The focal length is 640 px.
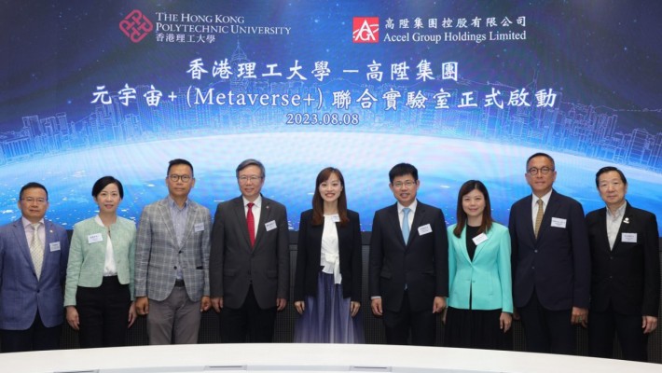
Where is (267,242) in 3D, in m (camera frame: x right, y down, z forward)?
(-0.44, 0.39, 4.48)

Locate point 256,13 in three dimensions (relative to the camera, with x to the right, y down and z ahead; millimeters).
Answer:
(-625, -1458, 5430)

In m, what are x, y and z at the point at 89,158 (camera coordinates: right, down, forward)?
(-2.01, -0.24, 5.36)

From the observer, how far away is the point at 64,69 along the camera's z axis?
210 inches

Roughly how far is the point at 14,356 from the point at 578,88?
454 centimetres

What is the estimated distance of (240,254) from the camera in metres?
4.44

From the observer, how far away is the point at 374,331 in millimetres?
5266

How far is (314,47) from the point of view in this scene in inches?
214

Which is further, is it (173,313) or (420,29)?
(420,29)

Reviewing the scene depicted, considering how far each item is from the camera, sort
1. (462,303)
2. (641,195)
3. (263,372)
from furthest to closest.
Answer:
(641,195) → (462,303) → (263,372)

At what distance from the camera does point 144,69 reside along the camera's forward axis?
17.7 ft

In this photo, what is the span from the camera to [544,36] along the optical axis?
17.5 feet

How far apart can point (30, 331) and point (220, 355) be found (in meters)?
2.55

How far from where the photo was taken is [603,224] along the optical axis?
4.38 meters

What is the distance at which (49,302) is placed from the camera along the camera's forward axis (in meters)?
4.37

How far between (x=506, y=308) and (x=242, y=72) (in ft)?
9.41

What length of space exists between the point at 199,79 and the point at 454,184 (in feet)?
7.55

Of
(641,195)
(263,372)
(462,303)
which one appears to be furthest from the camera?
(641,195)

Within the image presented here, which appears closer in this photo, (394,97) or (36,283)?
(36,283)

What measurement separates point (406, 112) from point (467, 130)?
1.73 ft

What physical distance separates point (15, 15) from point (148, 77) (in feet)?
3.90

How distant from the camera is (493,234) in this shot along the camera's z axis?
4.17 meters

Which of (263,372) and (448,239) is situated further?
(448,239)
